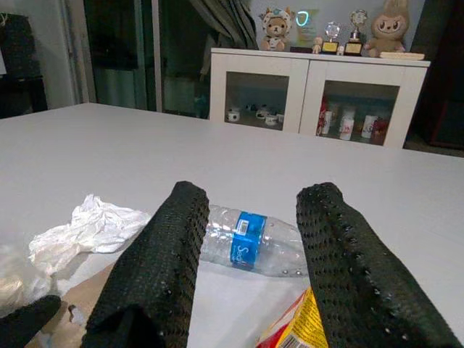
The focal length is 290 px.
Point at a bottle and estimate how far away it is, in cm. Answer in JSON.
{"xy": [257, 243], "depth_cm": 25.9}
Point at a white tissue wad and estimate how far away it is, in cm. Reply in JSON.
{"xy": [100, 226], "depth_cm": 29.8}
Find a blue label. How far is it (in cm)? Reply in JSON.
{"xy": [250, 224], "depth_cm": 26.9}
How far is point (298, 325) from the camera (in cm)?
18.0
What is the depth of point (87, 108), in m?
0.84
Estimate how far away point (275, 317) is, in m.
0.22
